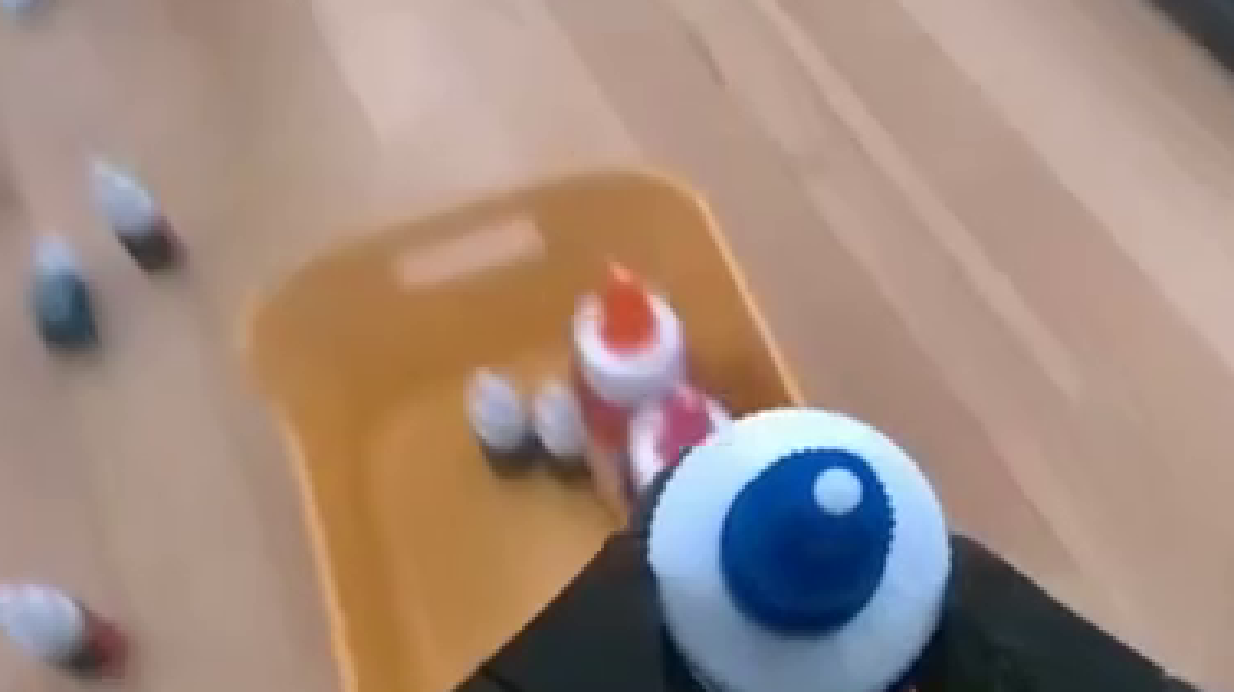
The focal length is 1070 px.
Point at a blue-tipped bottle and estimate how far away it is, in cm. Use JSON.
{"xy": [792, 519], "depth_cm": 8.5}
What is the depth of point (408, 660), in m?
0.332
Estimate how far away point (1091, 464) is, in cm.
36.4
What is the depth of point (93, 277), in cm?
41.3
